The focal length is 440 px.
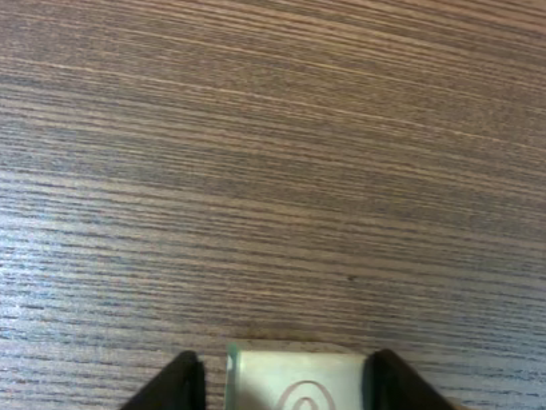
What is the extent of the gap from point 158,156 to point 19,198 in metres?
0.042

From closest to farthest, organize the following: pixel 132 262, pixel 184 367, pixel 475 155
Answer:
pixel 184 367 → pixel 132 262 → pixel 475 155

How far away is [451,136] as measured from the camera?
0.150m

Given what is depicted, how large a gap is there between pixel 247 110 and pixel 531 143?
0.103 metres

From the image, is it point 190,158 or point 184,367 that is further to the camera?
point 190,158

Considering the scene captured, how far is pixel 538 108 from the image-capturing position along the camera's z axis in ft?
0.515

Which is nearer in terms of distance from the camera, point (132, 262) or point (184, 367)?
point (184, 367)

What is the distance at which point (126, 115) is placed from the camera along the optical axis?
139mm

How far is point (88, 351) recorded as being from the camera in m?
0.123

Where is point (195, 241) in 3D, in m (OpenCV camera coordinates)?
(-0.023, 0.011, 0.133)

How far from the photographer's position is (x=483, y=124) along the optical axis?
0.153 meters

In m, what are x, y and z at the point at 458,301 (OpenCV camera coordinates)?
(0.061, 0.031, 0.138)

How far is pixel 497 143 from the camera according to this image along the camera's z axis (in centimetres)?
15.2

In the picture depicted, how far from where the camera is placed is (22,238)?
12.8 centimetres

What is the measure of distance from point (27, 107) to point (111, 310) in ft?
0.223

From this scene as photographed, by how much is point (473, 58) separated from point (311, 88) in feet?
0.208

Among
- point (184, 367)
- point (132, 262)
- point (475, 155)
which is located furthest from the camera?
point (475, 155)

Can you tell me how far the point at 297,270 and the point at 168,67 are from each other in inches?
3.07

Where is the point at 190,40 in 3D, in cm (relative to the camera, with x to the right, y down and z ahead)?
(-2.8, -5.5, 14.8)

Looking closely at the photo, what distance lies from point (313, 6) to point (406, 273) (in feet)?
0.324

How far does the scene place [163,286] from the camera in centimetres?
12.9

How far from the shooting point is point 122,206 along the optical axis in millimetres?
133
